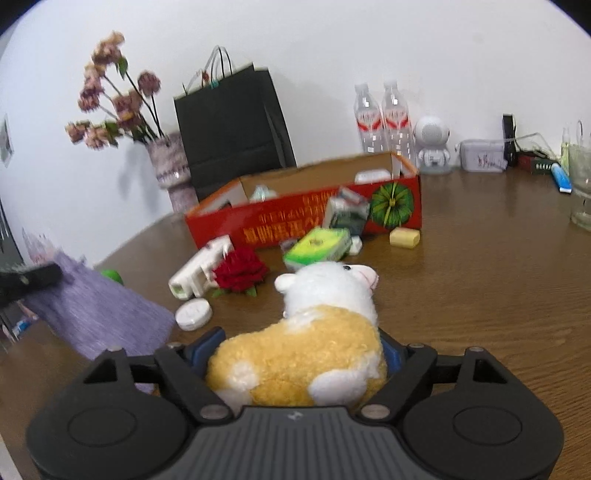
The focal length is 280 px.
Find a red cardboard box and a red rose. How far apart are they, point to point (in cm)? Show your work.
Red cardboard box: pixel (403, 207), depth: about 31.0 cm
Red rose: pixel (241, 270), depth: about 29.3 cm
Gap in the image plane: about 20.3 cm
Depth gap = 31.0 - 29.3 = 1.7 cm
Total distance = sqrt(gap in the image plane^2 + depth gap^2) = sqrt(20.3^2 + 1.7^2) = 20.4 cm
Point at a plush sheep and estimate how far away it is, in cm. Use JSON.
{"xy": [323, 355], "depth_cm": 8.8}
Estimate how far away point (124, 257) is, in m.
0.572
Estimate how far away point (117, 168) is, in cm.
86.4
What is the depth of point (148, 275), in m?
0.427
